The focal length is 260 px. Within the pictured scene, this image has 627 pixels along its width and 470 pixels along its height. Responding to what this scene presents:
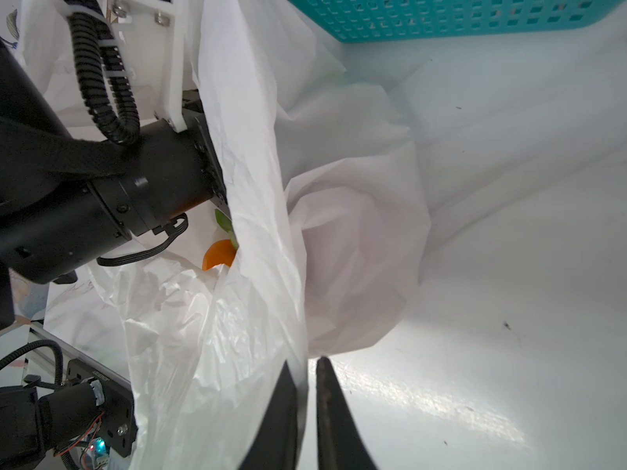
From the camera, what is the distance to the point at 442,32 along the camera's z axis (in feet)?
0.662

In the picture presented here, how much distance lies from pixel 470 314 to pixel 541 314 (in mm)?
39

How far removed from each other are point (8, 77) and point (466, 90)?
0.260 metres

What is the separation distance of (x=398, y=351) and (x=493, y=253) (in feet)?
0.320

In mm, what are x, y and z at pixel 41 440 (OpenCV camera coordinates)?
(-324, 229, 312)

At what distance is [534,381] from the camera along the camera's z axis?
0.177 metres

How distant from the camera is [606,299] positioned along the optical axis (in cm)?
16.4

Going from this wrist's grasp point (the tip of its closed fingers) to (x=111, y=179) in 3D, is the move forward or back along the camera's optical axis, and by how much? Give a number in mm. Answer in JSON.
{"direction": "forward", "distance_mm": 36}

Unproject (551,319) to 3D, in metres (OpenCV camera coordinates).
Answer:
(0.150, 0.050, 0.175)

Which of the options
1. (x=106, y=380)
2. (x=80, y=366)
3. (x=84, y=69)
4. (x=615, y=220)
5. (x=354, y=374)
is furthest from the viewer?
(x=80, y=366)

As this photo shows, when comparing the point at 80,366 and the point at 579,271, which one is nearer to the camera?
the point at 579,271

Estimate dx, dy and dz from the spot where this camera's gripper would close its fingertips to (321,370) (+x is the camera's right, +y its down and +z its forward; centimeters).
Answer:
(0.7, -0.6, -1.1)

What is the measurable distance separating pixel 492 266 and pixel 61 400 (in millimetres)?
525

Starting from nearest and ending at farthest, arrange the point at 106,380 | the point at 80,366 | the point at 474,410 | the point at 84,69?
the point at 84,69, the point at 474,410, the point at 106,380, the point at 80,366

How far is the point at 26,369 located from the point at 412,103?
2.688 feet

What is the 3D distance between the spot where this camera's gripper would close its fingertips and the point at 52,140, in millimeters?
134

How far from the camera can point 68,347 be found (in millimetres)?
461

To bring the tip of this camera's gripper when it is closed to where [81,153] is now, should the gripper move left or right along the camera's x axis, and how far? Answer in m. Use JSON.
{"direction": "left", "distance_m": 0.103}

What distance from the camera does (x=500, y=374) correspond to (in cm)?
18.5

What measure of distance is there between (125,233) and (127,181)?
2.9 centimetres

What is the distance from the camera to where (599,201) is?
0.548ft

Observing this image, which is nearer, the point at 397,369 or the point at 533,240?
the point at 533,240

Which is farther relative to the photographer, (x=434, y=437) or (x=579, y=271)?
(x=434, y=437)

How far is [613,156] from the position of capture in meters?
0.165

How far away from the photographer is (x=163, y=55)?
126mm

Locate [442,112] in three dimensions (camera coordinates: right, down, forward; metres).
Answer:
(0.102, -0.091, 0.209)

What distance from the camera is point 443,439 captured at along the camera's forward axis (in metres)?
0.198
